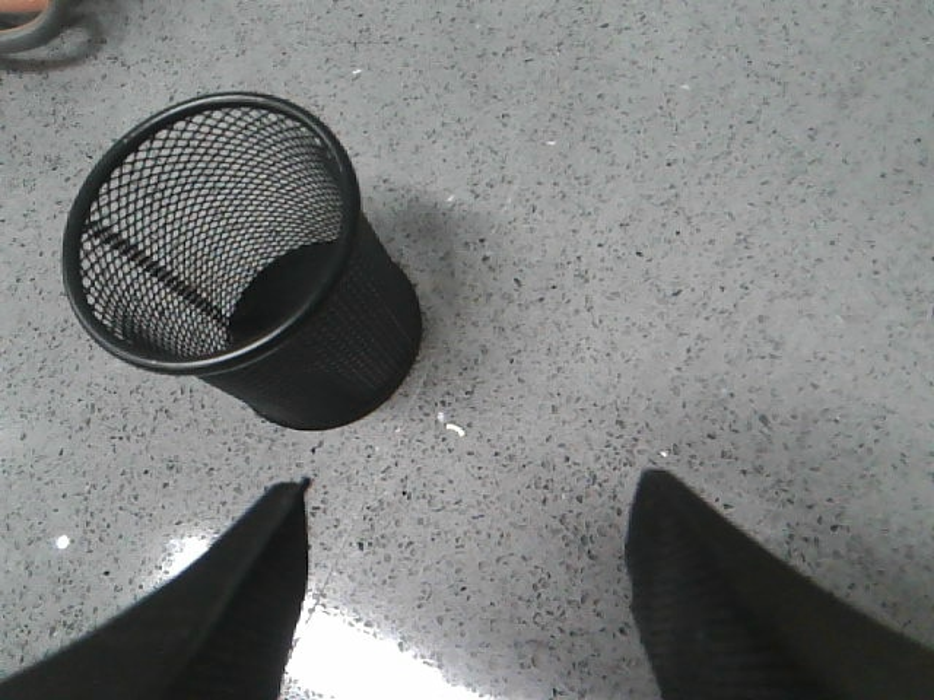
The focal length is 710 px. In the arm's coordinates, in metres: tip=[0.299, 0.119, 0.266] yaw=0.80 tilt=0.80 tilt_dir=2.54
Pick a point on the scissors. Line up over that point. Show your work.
Scissors: at (24, 29)
Going straight down, the gripper lands at: (548, 593)
Offset right in the image ≈ -0.234 m
Offset up in the image ≈ 0.270 m
Image right, in the arm's axes = (cos(yaw), sin(yaw)) = (cos(0.80), sin(0.80)) = (0.697, 0.717)
Image up, in the arm's axes = (-sin(yaw), cos(yaw)) = (-0.717, 0.697)
Move = offset right × image right + offset up × image up = -0.234 × (0.697, 0.717) + 0.270 × (-0.717, 0.697) = (-0.357, 0.020) m
Goal = tip + move = (0.299, 0.119) + (-0.357, 0.020) = (-0.058, 0.139) m
Distance to move = √((-0.357)² + 0.020²) = 0.358 m
Lined up already (within 0.02 m)? 0.358 ≥ 0.02, so no
